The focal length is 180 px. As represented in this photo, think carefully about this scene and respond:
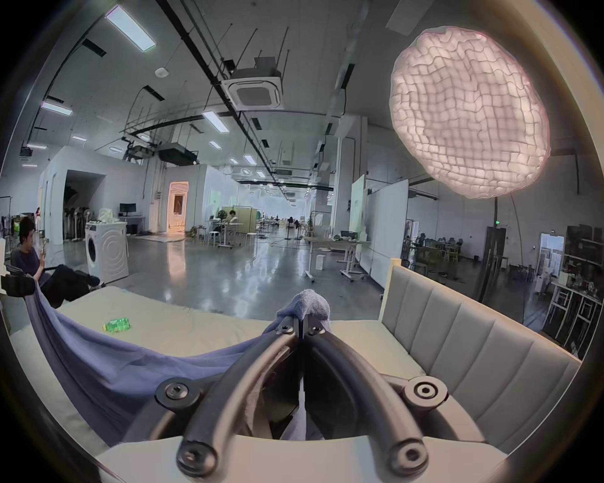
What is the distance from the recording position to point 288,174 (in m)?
7.417

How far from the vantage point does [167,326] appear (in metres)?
0.662

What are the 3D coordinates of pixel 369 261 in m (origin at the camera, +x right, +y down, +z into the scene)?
(1.381, 0.399, 3.512)

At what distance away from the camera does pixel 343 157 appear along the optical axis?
549.4cm

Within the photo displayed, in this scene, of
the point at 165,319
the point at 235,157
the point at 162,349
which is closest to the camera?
the point at 162,349

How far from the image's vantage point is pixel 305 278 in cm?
323.8

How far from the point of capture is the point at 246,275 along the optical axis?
3.079m

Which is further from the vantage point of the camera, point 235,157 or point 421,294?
point 235,157

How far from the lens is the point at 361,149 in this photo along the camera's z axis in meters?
5.412

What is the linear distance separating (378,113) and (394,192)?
13.330 ft

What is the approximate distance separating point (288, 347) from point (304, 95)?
19.785 ft

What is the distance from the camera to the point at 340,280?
3.171 metres

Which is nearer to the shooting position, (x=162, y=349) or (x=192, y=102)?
(x=162, y=349)

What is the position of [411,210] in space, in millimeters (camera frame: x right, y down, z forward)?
(5271, -1519, 7474)

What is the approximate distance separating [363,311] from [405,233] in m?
1.251

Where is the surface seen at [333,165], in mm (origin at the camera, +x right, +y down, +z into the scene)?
(1250, -3066, 6704)

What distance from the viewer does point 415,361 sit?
0.561 metres

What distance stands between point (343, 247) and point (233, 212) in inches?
179.60

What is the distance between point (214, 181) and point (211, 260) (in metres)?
4.275

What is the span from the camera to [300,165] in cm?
763.8

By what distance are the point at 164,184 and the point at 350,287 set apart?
25.450ft

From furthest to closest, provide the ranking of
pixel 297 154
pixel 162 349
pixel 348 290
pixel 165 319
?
pixel 297 154
pixel 348 290
pixel 165 319
pixel 162 349
